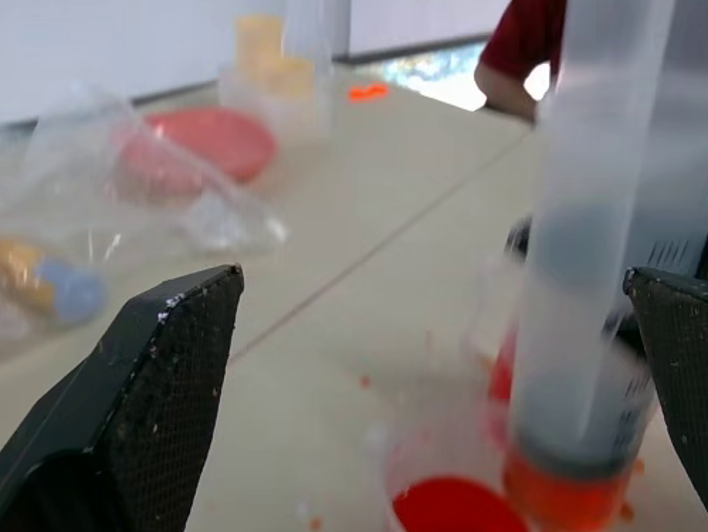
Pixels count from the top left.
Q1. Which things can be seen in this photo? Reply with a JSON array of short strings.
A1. ["black gripper jaws", "clear cylinder with black markings", "clear cup with red contents", "clear plastic bag", "pinkish-red round object", "clear container with yellow contents", "small bright orange object", "yellow and blue object", "pale tabletop", "person's arm with a dark red sleeve"]

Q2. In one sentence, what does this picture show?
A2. A robot's black gripper jaws reach over a pale, messy tabletop holding a clear cylinder with markings like a syringe, a cup of red contents, plastic bags and a pinkish-red round object, with a person partly visible behind.

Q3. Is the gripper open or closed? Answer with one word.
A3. Open

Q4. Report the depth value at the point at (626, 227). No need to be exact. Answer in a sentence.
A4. The distance between the lens and the point at (626, 227) is 12cm.

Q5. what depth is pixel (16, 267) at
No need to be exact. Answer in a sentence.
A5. Along the camera's viewing axis, pixel (16, 267) is 34cm out.

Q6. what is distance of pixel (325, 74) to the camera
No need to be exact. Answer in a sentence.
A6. Seen from the camera, pixel (325, 74) lies at a depth of 75cm.

